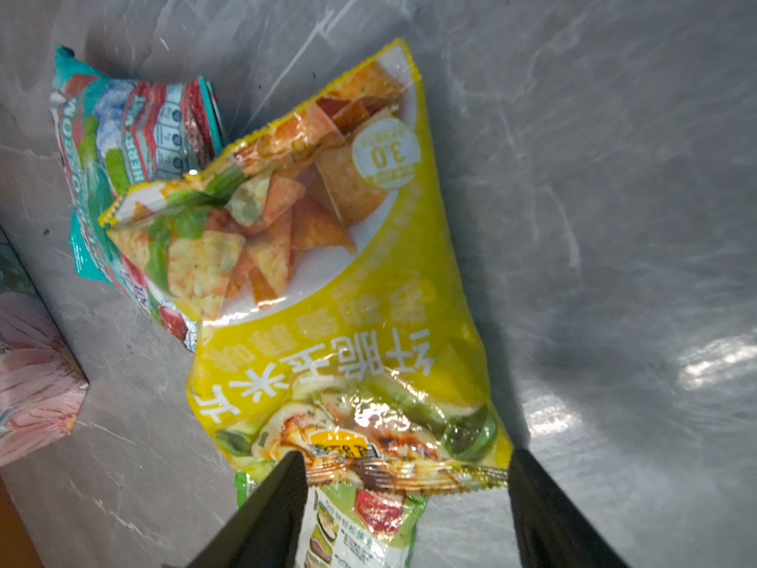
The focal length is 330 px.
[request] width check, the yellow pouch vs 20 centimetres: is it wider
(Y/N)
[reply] N
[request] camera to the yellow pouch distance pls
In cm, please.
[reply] about 9.2 centimetres
